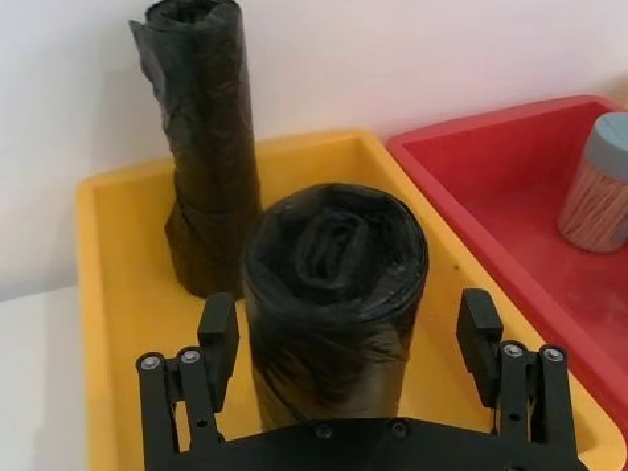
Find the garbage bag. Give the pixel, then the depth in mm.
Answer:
(331, 261), 118 mm

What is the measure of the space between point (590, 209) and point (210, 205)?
0.247m

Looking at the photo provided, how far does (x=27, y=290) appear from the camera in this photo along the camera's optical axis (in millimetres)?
336

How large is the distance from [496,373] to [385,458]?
5.3 cm

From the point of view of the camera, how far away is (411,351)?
295mm

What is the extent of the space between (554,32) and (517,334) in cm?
23.6

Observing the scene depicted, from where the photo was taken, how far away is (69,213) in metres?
0.314

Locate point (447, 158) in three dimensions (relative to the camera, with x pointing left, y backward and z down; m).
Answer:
(-0.093, -0.361, -0.053)

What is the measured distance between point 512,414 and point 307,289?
0.065 metres

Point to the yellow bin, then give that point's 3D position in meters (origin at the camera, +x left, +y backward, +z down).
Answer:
(110, 340), at (0.086, -0.220, 0.044)

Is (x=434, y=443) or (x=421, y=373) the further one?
(x=421, y=373)

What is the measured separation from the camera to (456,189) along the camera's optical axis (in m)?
0.383

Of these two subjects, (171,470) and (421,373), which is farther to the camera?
(421,373)

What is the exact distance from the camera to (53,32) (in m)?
0.253

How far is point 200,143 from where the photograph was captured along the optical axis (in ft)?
0.821

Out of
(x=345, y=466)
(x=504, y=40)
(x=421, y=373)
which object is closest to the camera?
(x=345, y=466)

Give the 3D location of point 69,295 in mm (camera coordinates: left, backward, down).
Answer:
(151, -325, 37)

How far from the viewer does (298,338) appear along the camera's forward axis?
0.110 m

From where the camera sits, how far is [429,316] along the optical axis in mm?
293
